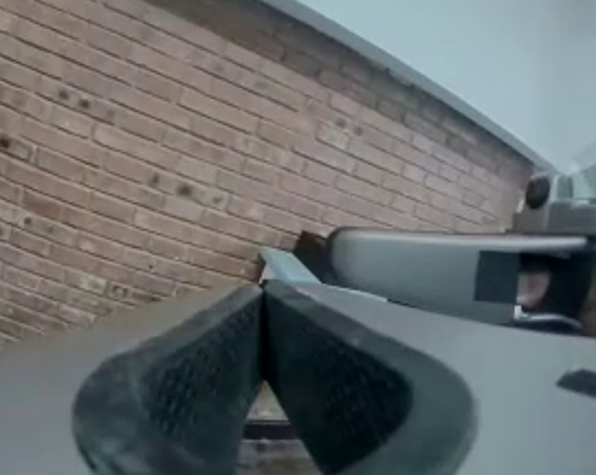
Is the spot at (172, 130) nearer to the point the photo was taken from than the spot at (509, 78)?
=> Yes.
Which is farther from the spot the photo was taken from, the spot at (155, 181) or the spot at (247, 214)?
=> The spot at (247, 214) is the more distant one.
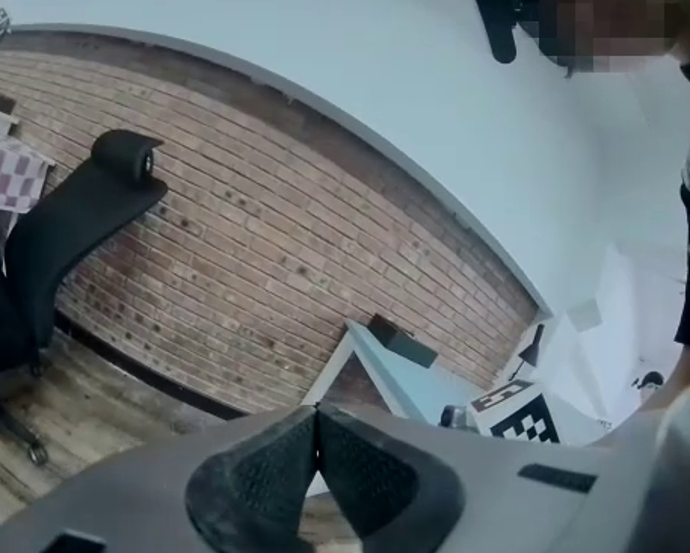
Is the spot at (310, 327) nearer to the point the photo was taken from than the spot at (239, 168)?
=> No.
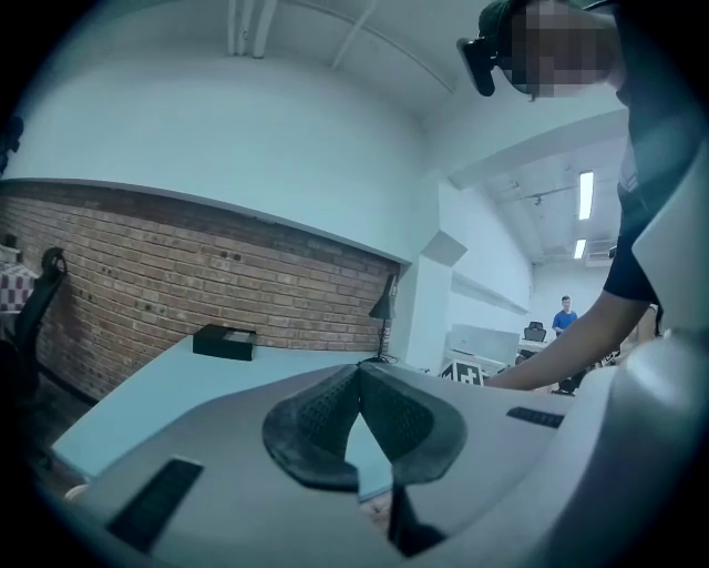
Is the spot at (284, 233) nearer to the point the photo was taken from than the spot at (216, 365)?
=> No.
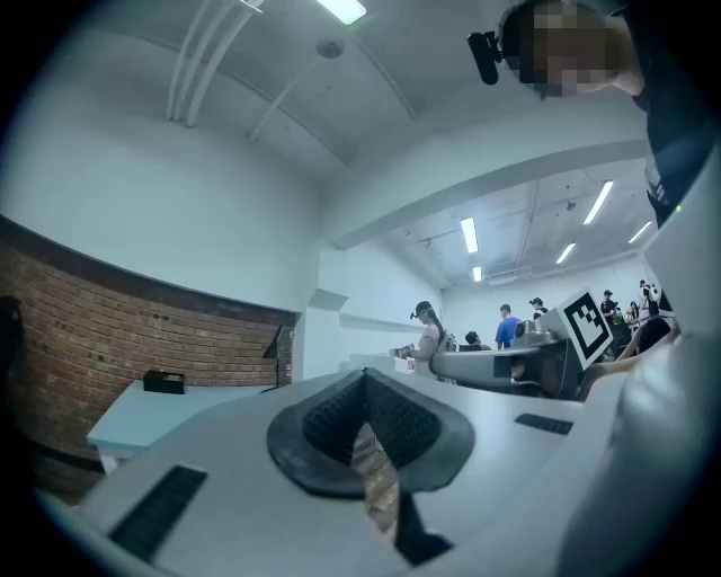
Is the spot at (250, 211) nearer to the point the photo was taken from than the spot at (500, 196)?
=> Yes.
